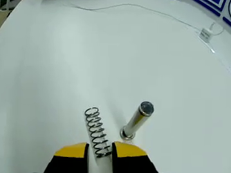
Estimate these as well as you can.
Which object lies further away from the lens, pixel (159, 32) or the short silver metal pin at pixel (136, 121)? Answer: Pixel (159, 32).
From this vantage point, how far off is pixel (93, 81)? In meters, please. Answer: Approximately 0.178 meters.
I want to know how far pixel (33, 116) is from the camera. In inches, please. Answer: Approximately 5.1 inches.
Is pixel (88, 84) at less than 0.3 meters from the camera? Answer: Yep.
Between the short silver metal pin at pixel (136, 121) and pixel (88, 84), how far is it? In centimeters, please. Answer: Approximately 9.1 centimeters.
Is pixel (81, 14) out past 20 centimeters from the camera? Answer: Yep.
